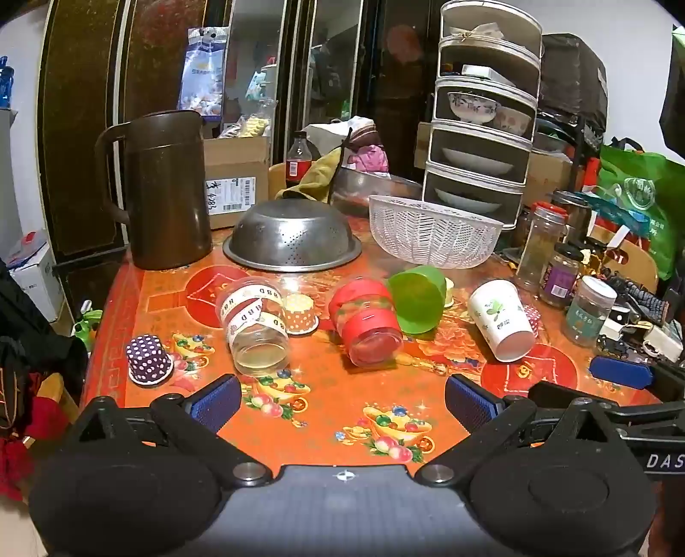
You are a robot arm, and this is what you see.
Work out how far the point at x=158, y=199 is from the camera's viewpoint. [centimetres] 42
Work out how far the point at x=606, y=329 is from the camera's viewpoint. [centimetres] 37
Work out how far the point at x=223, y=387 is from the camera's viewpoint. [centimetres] 12
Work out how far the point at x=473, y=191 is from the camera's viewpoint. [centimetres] 60
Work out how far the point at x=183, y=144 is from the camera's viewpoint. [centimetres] 40
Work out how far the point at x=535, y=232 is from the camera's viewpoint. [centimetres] 46
